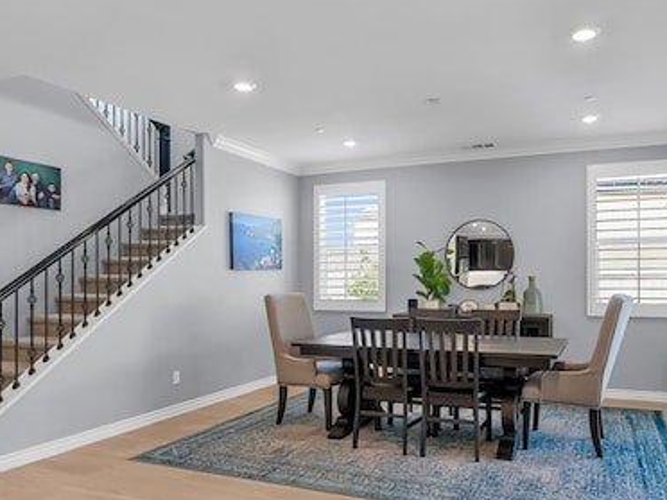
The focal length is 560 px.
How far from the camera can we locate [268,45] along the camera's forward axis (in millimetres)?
3520

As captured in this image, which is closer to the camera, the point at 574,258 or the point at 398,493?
the point at 398,493

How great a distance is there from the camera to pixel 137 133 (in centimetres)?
671

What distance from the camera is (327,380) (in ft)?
14.4

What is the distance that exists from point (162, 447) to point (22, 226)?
7.90ft

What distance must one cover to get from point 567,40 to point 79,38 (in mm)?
2859

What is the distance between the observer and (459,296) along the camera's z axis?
611cm

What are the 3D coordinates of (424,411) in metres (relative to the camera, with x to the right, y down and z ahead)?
(0.63, 1.12, 3.74)

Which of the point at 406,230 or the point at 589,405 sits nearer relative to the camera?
the point at 589,405

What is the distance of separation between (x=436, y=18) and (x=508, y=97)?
1507 millimetres

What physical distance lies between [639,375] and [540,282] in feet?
4.40

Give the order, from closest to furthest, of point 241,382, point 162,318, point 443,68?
point 443,68 < point 162,318 < point 241,382

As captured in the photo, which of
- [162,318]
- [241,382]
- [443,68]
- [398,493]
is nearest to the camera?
[398,493]

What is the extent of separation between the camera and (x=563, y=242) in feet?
18.4

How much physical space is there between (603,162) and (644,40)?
2.49 m

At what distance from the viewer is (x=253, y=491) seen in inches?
127

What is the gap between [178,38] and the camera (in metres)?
3.47

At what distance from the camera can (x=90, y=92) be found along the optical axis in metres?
4.48

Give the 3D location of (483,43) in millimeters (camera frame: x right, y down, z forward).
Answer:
(914, -1240, 3323)

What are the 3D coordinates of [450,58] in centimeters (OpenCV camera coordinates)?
(77, -123, 357)

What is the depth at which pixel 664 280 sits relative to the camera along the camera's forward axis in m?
5.13

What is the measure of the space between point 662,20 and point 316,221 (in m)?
4.65

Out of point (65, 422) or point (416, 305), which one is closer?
point (65, 422)
